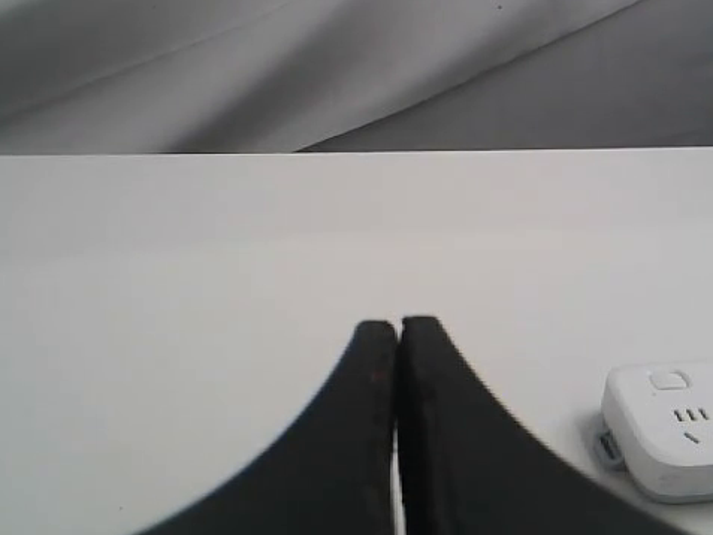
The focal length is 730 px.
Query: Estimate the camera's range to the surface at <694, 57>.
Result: The surface at <694, 57> sits about 951 mm away.
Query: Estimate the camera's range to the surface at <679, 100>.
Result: The surface at <679, 100> sits about 985 mm away.
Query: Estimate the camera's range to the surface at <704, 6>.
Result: The surface at <704, 6> sits about 914 mm away.
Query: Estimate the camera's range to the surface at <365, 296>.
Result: The surface at <365, 296> sits about 503 mm away.
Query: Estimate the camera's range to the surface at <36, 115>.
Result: The surface at <36, 115> sits about 904 mm away.
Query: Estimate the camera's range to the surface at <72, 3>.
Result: The surface at <72, 3> sits about 833 mm away.
